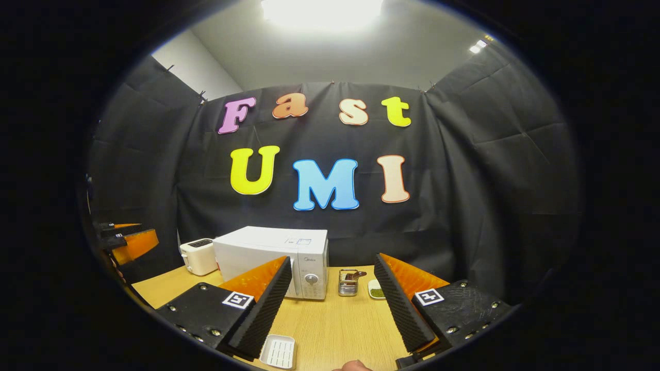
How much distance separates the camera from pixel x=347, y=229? approximately 834 mm
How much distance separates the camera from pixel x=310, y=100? approximately 971 mm
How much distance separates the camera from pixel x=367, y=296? approximately 473 mm
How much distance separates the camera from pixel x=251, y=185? approximately 857 mm
